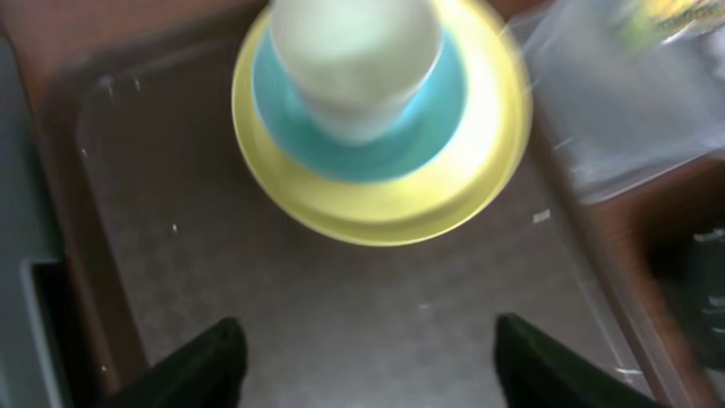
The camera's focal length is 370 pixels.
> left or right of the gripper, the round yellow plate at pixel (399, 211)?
Right
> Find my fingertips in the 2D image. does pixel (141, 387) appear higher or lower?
Lower
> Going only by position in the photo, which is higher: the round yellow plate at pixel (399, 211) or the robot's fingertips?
The round yellow plate at pixel (399, 211)
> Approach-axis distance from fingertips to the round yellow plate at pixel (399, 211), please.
0.134 m
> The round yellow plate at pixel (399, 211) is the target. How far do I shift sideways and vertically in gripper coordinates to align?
0.022 m right, then 0.033 m down
